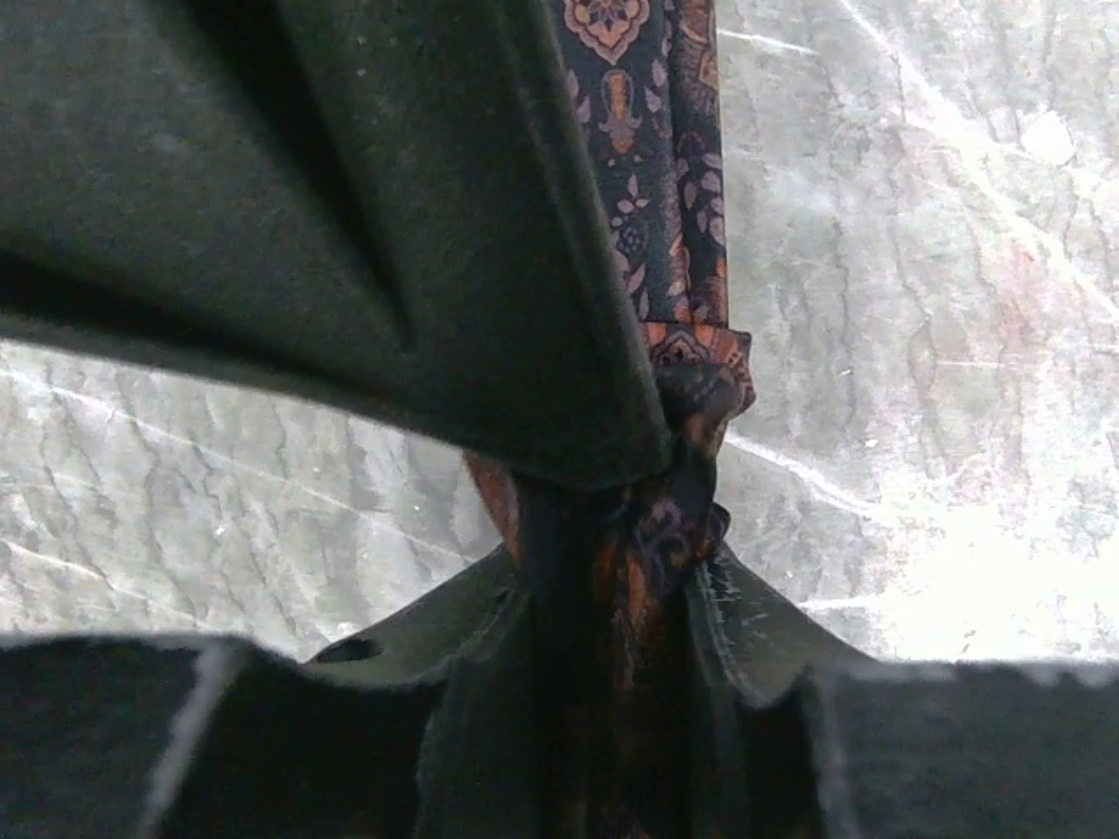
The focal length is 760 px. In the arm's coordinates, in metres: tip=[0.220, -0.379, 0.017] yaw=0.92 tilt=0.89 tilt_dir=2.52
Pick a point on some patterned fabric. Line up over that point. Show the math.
Patterned fabric: at (610, 550)
Spot straight below the gripper: (625, 513)
Offset right in the image ≈ 0.002 m
Offset up in the image ≈ -0.001 m
Image right, in the arm's axes = (cos(yaw), sin(yaw)) = (cos(0.92), sin(0.92)) = (0.606, 0.796)
Image up, in the arm's axes = (-sin(yaw), cos(yaw)) = (-0.796, 0.606)
Move = offset right * image right + offset up * image up = 0.002 * (0.606, 0.796) + (-0.001) * (-0.796, 0.606) = (0.002, 0.001) m
Goal = tip + move = (0.220, -0.379) + (0.002, 0.001) = (0.222, -0.378) m
Distance to move = sqrt(0.002^2 + 0.001^2) = 0.002 m
Lined up to begin with (within 0.02 m)? 0.002 < 0.02, so yes
